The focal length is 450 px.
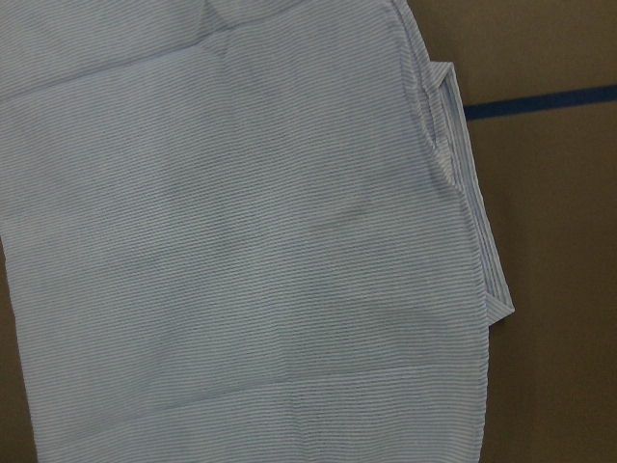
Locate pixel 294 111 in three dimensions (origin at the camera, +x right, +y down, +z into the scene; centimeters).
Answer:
(-1.0, -7.8, 29.1)

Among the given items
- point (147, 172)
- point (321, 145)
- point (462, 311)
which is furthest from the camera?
point (147, 172)

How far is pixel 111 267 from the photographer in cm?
32.4

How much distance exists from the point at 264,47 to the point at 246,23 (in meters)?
0.02

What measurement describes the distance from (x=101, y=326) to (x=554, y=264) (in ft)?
1.02

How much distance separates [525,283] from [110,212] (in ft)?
0.94

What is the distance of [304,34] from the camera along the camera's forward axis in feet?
0.94

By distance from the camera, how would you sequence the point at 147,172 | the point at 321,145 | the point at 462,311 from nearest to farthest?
the point at 462,311 → the point at 321,145 → the point at 147,172

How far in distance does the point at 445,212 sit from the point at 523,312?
0.08 m

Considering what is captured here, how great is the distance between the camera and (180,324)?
1.022ft

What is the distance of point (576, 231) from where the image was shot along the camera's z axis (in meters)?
0.28

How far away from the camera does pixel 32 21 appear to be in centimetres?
34.0

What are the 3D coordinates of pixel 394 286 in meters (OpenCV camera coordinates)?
(0.053, 0.035, 0.277)

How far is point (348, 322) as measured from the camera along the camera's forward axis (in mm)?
284

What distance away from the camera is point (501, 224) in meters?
0.28

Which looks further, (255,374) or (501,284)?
(255,374)

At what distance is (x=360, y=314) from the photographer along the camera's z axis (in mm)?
282

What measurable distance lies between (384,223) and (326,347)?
0.09 meters

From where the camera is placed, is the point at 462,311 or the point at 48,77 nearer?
the point at 462,311

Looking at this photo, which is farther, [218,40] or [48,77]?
[48,77]

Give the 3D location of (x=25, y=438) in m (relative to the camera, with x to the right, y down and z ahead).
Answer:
(-0.226, 0.166, 0.353)

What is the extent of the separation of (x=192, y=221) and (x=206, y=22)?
13.6cm

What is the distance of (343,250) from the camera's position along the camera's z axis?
0.28m
